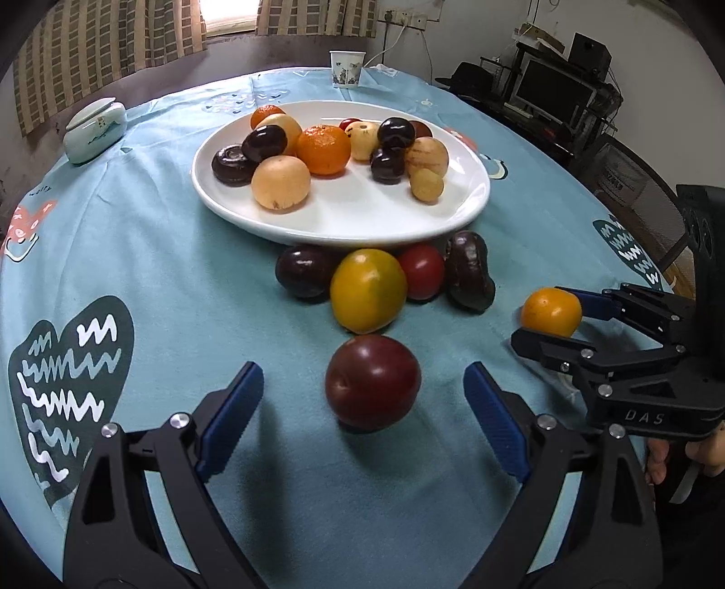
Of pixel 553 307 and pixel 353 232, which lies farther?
pixel 353 232

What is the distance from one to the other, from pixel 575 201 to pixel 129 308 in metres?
0.484

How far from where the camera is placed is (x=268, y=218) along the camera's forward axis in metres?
0.181

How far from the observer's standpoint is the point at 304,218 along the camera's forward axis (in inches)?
7.32

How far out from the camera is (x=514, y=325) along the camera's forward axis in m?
0.160

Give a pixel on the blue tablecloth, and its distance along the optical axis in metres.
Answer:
[181,272], 0.153 metres

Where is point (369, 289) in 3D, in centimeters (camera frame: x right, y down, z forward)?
(0.3, 0.1, 12.3)

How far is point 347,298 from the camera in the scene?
127 mm

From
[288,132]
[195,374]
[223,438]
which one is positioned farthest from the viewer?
[288,132]

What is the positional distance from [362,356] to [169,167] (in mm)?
287

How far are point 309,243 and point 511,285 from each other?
5.61 inches

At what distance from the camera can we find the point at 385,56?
3.062 ft

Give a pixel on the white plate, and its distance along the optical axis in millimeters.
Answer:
[345, 222], 188 millimeters

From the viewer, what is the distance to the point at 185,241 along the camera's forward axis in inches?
6.64

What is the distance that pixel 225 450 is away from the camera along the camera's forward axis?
69 millimetres

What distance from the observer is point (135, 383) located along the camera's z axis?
0.106 metres

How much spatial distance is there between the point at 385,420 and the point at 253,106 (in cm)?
47.3

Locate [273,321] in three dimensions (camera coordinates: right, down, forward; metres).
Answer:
(-0.047, 0.018, 0.142)

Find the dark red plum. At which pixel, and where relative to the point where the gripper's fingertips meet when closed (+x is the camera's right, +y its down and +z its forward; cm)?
(373,382), offset (0.4, 0.0, -3.3)

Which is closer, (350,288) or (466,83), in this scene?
(350,288)
